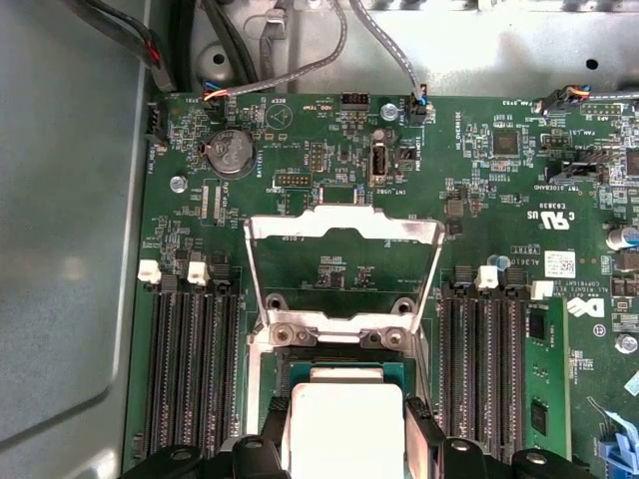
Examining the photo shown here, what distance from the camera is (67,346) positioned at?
136mm

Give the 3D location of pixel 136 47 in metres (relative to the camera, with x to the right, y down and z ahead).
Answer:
(-0.071, -0.076, 0.151)

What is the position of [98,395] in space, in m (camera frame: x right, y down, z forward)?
(-0.088, 0.060, 0.154)

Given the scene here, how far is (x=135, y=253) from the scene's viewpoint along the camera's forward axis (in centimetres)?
17.6

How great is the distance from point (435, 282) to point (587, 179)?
0.258 feet

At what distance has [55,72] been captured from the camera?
0.13 metres

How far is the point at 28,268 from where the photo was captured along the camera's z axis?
4.63 inches

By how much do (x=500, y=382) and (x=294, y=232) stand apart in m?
0.11

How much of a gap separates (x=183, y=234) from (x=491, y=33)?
0.592ft

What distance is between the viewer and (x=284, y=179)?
17.8 cm

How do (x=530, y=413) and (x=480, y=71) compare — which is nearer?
(x=530, y=413)

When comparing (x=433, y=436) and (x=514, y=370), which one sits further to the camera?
(x=514, y=370)

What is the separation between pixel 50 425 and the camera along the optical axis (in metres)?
0.13

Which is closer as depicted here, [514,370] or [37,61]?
[37,61]

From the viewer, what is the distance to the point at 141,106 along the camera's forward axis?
177 mm

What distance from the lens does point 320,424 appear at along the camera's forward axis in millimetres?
138

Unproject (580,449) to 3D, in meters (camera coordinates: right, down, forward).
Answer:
(0.108, 0.085, 0.161)

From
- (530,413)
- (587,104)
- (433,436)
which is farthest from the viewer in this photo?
(587,104)

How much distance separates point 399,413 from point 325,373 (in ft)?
0.10

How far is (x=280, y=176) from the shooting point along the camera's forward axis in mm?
178

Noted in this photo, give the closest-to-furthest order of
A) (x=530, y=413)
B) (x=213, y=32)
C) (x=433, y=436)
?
(x=433, y=436), (x=530, y=413), (x=213, y=32)

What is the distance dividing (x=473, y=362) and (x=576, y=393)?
0.05m

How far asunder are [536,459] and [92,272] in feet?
0.51
